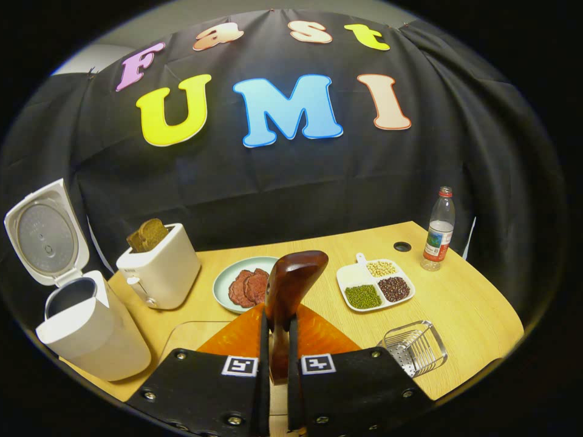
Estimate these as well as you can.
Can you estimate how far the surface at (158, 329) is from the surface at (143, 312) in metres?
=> 0.098 m
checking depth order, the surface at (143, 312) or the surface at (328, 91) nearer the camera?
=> the surface at (143, 312)
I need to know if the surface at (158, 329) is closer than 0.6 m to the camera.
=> yes
